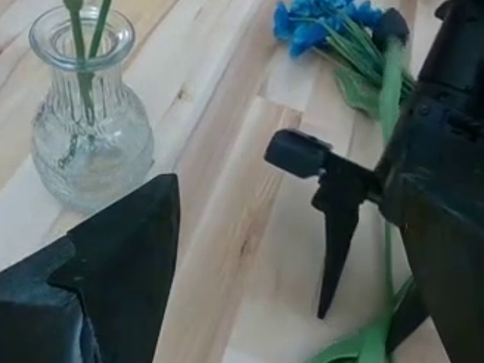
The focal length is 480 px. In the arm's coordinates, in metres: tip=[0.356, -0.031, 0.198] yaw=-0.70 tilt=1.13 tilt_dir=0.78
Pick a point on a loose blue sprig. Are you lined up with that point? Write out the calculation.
Loose blue sprig: at (337, 19)
Where the gripper would land if lowered straight down: below the image
Gap right in the image ≈ 0.110 m
Gap up in the image ≈ 0.328 m
Image right, in the arm's axes = (cos(yaw), sin(yaw)) = (cos(-0.70), sin(-0.70)) = (0.765, -0.644)
Image up, in the arm's axes = (-sin(yaw), cos(yaw)) = (0.644, 0.765)
Move = gap right * image right + gap up * image up = 0.110 * (0.765, -0.644) + 0.328 * (0.644, 0.765) = (0.295, 0.180) m
Goal = tip + move = (0.356, -0.031) + (0.295, 0.180) = (0.651, 0.149) m
Length of the move = sqrt(0.295^2 + 0.180^2) = 0.346 m
Lined up (within 0.02 m)? 0.346 >= 0.02, so no
